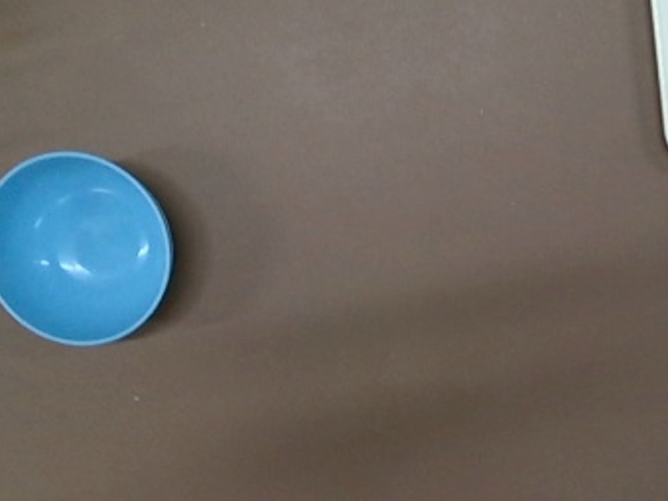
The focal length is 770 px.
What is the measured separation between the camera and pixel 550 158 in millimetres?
554

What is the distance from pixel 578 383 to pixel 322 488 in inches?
8.61

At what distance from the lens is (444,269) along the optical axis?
0.570 meters

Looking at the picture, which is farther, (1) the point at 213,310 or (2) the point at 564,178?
(1) the point at 213,310

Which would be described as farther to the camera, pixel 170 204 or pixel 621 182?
pixel 170 204

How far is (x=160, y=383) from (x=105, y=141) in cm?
18.8

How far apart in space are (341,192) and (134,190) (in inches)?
5.81

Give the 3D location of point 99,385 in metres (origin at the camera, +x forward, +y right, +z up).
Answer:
(0.609, -0.185, -0.108)

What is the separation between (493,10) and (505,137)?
87mm

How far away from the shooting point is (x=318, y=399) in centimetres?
59.2

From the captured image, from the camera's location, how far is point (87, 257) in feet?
1.930

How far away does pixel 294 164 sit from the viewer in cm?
57.4

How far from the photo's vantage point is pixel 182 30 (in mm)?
572

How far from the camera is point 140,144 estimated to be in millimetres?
584

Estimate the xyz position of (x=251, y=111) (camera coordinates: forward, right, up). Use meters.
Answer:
(0.573, -0.059, 0.099)

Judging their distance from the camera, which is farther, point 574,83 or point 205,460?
point 205,460

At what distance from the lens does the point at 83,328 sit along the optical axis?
0.572 meters

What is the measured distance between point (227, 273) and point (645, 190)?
316 millimetres

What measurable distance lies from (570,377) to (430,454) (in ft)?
0.409

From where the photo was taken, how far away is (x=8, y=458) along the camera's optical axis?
0.625 m

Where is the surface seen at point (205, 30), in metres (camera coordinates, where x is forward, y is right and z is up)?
(0.570, -0.090, 0.155)
